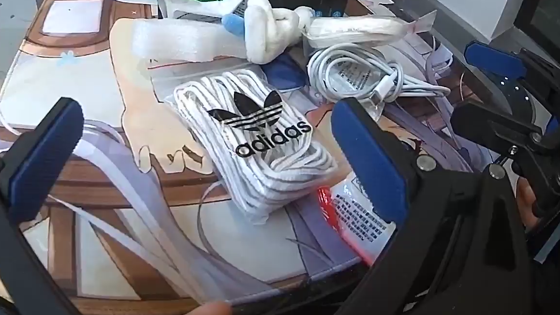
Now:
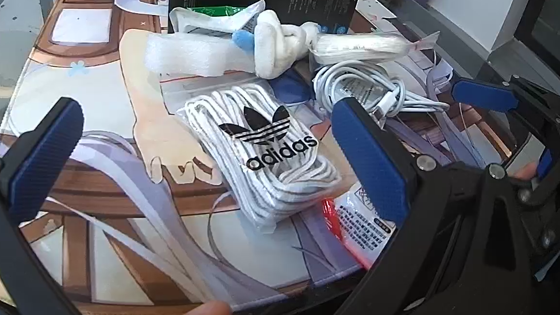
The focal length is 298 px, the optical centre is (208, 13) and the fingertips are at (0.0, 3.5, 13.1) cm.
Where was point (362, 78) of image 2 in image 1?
[359, 62]
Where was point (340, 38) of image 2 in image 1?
[333, 21]
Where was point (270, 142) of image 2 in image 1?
[261, 128]
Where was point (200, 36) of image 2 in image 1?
[189, 21]
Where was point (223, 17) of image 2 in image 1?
[213, 2]
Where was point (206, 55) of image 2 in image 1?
[193, 39]
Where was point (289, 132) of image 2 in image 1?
[281, 118]
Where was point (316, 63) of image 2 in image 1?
[310, 47]
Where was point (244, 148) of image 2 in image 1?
[234, 134]
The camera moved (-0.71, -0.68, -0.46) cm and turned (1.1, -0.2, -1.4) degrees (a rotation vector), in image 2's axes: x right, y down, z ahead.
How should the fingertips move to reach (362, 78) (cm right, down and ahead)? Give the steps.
In image 1: (359, 62)
Lens distortion: too large to triangulate
Depth by eye ≈ 18.9 cm
Right of the camera ≈ 11.1 cm
Down from the camera ≈ 4.7 cm
Offset = (right, down, depth) − fingertips = (11.1, 4.7, 18.9) − (0.0, 3.5, 13.1) = (11.1, 1.2, 5.8) cm
Would closing now pinch that exact spot? no
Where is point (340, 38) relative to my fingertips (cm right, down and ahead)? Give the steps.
In image 1: (333, 21)
Lens distortion: small
With the camera's turn undone = (333, 21) rotated by (-1.1, 0.2, 1.4) degrees = (334, 30)
Disparity in y = 30 − 38 = -8 px, too small to triangulate
Depth by eye ≈ 20.1 cm
Right of the camera ≈ 9.6 cm
Down from the camera ≈ 1.8 cm
Offset = (right, down, depth) − fingertips = (9.6, 1.8, 20.1) − (0.0, 3.5, 13.1) = (9.6, -1.7, 7.0) cm
Would closing now pinch that exact spot? no
